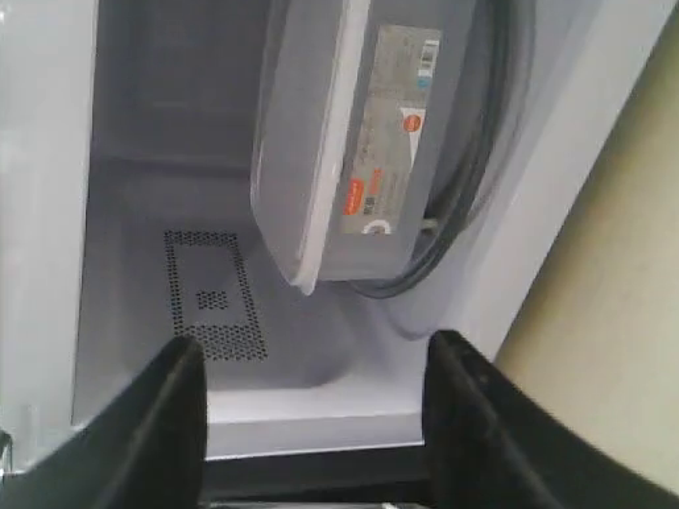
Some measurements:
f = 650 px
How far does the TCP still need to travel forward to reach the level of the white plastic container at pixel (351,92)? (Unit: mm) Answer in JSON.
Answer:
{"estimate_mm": 185}
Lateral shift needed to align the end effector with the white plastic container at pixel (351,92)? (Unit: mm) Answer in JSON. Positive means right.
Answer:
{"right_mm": 19}
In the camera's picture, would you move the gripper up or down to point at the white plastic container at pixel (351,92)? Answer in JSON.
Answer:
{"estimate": "up"}
